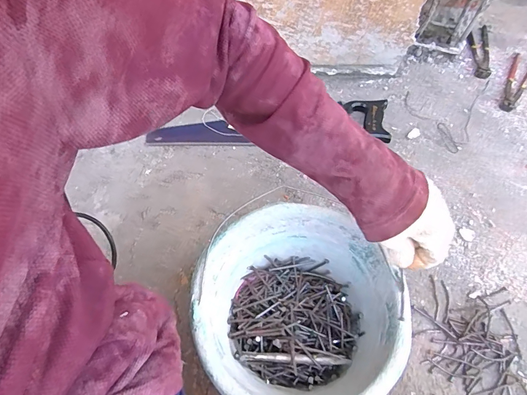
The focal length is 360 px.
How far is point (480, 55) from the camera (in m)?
0.95
